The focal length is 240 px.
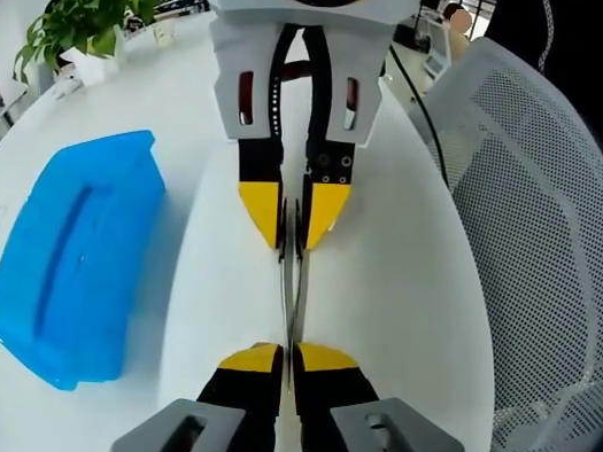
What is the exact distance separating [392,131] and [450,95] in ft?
0.328

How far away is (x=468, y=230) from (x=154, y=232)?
11.77 inches

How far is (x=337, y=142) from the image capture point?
0.116 m

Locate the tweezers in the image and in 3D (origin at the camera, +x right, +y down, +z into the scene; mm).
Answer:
(292, 291), at (-5, 39, 138)

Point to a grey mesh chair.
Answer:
[551, 270]

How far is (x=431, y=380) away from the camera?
11.1 cm

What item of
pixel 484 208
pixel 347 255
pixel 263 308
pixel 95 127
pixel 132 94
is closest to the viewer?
pixel 263 308

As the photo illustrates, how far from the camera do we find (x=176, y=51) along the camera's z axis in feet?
1.347

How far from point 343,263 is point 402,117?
0.220 metres

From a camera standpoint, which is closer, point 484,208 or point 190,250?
point 190,250

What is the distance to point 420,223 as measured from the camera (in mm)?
175

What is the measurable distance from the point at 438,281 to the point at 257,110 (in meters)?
0.156

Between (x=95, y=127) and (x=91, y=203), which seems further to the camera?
(x=95, y=127)

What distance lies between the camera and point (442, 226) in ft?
0.576

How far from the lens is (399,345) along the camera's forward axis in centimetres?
12.4

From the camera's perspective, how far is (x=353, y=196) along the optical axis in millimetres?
182

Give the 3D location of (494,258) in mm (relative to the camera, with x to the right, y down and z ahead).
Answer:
(191, 29, 181)

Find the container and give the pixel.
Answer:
[76,257]

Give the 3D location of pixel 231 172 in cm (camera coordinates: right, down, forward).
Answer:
(-5.6, -4.3, 18.7)

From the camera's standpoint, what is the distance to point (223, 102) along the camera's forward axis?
10.1 centimetres
